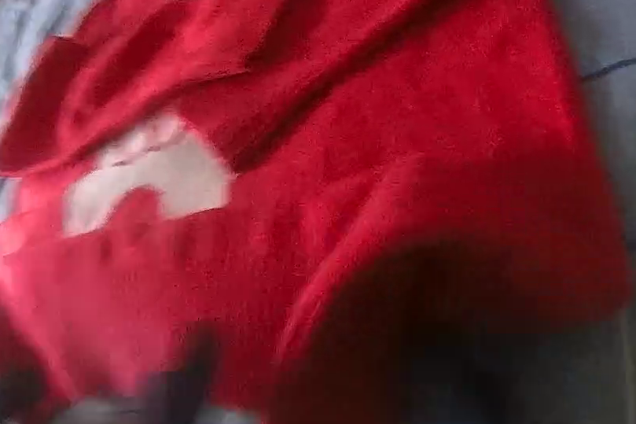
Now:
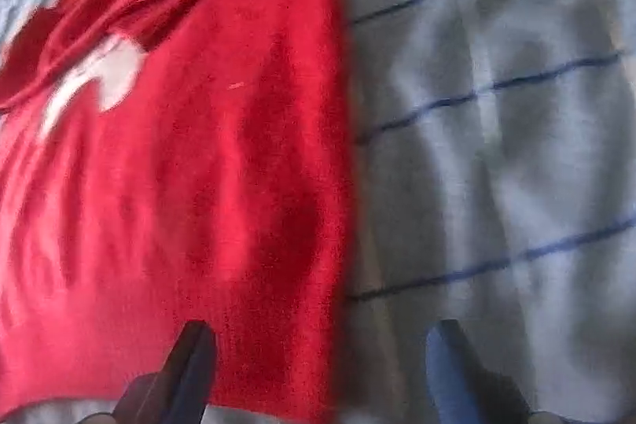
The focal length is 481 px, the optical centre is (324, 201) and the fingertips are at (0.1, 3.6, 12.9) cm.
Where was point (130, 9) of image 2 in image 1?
[198, 84]
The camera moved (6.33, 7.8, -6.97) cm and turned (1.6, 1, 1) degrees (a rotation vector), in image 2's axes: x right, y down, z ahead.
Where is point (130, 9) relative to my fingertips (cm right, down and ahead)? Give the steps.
Same point in image 1: (198, 84)
Lens distortion: too large to triangulate
Depth by eye ≈ 27.6 cm
Right of the camera ≈ -12.5 cm
Down from the camera ≈ -12.4 cm
From the fingertips = (right, down, depth) - fingertips = (-12.5, -12.4, 27.6) - (0.1, 3.6, 12.9) = (-12.6, -16.0, 14.7) cm
Between the fingers? no
